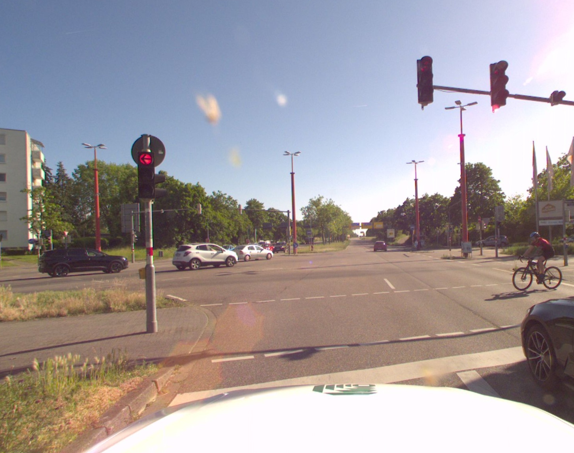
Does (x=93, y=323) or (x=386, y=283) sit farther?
(x=386, y=283)

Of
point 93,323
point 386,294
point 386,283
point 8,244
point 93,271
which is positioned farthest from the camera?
point 8,244

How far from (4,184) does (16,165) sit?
319 cm

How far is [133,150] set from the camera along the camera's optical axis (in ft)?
24.5

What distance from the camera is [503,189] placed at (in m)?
61.1

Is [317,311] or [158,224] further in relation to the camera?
[158,224]

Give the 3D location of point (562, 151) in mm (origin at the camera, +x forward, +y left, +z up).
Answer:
(35115, -27677, 7413)

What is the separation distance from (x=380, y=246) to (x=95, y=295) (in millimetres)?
45149

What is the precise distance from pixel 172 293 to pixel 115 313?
3040mm

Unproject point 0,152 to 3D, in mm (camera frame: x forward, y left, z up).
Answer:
(62359, 40710, 10429)

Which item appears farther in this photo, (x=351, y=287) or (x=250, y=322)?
(x=351, y=287)

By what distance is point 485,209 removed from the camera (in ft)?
201

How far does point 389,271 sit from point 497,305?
9757 millimetres

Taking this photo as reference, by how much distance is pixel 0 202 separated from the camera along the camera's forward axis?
203 feet

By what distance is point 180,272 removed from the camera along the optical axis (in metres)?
22.3

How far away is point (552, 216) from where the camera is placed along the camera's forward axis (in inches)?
1226

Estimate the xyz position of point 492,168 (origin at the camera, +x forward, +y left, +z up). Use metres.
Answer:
(60.80, -34.85, 9.75)

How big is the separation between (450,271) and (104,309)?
45.8 feet

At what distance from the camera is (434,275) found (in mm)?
15671

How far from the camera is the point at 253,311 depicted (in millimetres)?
8844

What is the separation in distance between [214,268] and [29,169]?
55317 mm

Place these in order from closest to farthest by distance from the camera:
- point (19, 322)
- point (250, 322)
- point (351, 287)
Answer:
point (250, 322), point (19, 322), point (351, 287)

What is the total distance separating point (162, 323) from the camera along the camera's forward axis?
797 cm
